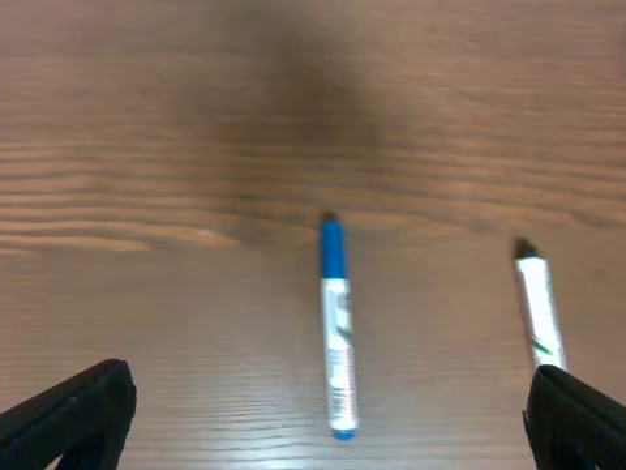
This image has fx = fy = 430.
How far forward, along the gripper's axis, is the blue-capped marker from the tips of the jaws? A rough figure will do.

7 in

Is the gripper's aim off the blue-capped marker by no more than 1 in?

no

